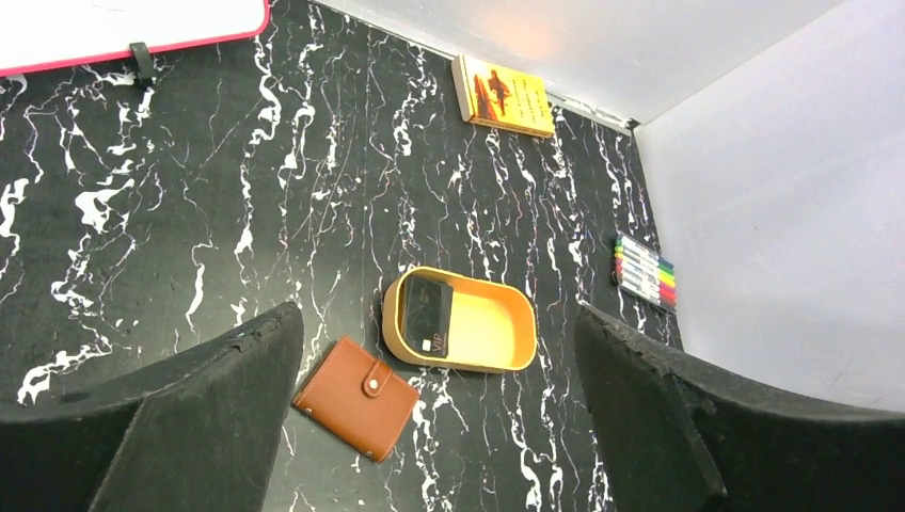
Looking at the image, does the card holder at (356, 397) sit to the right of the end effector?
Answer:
No.
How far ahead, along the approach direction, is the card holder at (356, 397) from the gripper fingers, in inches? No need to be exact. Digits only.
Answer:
4
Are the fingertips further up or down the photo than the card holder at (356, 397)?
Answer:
Up.
